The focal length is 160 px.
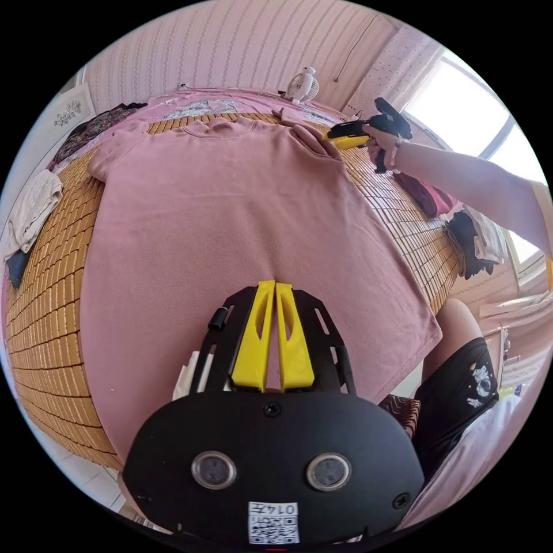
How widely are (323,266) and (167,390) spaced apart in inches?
8.49

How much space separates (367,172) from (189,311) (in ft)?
1.855

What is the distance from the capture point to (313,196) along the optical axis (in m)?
0.243

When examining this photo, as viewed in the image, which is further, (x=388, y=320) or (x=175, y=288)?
(x=388, y=320)

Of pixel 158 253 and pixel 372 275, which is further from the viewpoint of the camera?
pixel 372 275

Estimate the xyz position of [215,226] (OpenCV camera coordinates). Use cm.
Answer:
(-7.5, -6.5, 17.7)

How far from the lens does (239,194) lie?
206 mm

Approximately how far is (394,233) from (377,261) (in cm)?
13.9

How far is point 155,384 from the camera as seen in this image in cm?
10.6

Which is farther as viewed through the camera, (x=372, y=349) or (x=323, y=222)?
(x=323, y=222)

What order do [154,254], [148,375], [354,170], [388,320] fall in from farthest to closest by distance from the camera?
[354,170] → [388,320] → [154,254] → [148,375]

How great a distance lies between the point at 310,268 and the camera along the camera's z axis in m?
0.188

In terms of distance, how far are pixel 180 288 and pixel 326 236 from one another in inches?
7.52

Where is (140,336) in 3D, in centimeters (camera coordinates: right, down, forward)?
(-13.6, 5.4, 11.8)

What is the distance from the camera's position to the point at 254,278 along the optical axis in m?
0.167

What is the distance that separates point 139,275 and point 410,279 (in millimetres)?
390

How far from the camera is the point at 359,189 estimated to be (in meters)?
0.314

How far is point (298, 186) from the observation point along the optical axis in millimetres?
244

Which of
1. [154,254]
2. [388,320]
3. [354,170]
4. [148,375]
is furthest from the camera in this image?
[354,170]

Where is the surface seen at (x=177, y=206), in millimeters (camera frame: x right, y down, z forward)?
(-133, -97, 173)

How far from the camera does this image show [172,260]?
15.0 cm

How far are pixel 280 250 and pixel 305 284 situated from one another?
0.049 m

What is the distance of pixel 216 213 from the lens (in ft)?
0.602
